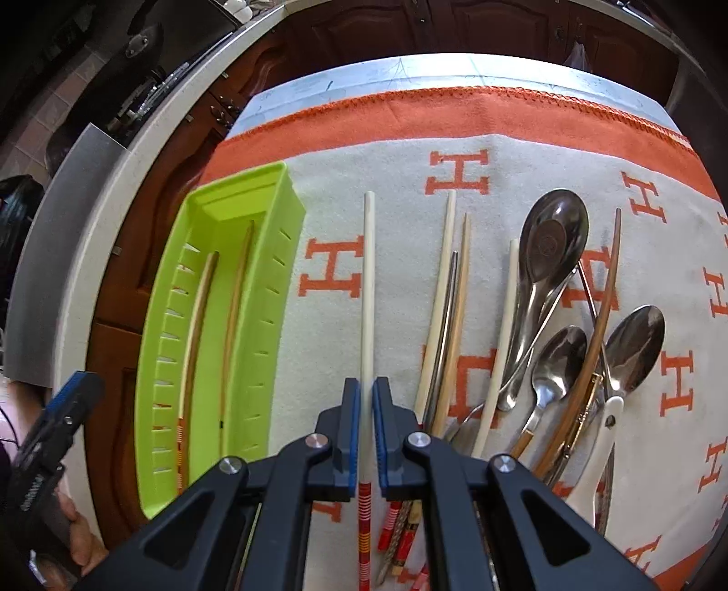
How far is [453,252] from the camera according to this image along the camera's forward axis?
166 millimetres

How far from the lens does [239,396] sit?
0.468 ft

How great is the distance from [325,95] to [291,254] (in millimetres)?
235

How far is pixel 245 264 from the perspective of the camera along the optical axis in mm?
210

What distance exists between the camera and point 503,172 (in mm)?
167

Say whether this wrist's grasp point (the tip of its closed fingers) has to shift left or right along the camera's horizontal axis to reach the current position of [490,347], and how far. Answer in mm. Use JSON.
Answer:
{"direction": "right", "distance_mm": 71}

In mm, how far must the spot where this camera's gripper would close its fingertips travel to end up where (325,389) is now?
49

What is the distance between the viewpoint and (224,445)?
5.01 inches

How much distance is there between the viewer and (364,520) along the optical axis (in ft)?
0.328

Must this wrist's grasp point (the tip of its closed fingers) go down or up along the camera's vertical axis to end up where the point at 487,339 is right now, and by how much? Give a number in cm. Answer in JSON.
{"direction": "up", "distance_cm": 2.2}

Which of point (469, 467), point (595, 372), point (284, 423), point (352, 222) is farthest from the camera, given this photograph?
point (352, 222)

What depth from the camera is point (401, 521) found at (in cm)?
13.0

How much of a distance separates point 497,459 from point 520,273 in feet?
0.378

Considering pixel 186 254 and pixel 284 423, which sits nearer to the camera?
pixel 284 423

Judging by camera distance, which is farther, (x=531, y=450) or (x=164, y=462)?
(x=164, y=462)

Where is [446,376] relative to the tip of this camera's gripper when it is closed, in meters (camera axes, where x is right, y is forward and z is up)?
(0.044, 0.019, 0.001)

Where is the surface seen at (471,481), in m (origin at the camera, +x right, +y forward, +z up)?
(0.030, 0.064, -0.048)

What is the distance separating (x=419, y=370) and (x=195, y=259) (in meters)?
0.215

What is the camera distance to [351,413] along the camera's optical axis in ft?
0.307

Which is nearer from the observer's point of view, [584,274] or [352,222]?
[584,274]

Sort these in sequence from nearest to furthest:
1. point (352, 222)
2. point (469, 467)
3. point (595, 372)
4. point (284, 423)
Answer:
point (469, 467)
point (595, 372)
point (284, 423)
point (352, 222)

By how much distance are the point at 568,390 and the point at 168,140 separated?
0.527 meters

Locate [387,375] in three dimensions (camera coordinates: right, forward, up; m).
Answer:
(0.013, 0.160, -0.036)

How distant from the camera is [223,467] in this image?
0.063 metres

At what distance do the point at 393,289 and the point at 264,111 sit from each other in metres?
0.334

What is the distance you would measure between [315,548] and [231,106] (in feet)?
2.092

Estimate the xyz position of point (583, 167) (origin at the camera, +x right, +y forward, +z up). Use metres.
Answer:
(0.176, 0.149, 0.118)
